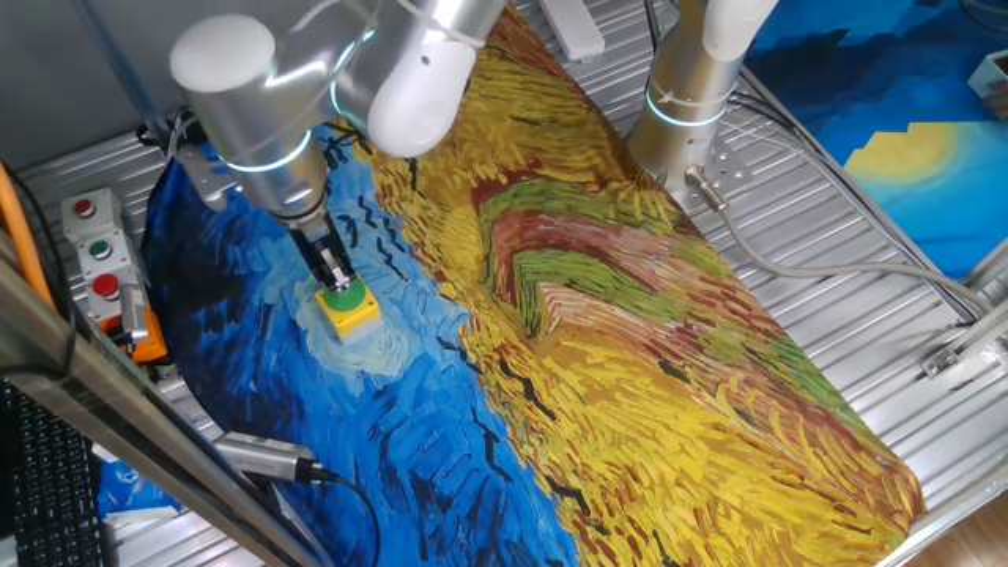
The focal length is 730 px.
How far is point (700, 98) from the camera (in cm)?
105.4
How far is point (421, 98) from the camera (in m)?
0.658
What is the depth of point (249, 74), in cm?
64.6
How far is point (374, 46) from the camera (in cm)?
66.5
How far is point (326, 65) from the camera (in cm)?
67.6
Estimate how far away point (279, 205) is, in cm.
79.1
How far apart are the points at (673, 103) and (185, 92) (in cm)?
69.0
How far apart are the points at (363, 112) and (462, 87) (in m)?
0.097
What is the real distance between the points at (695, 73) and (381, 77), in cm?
53.5
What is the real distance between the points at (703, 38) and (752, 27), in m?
0.064
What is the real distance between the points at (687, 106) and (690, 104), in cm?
0.6
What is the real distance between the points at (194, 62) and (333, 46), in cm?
12.2
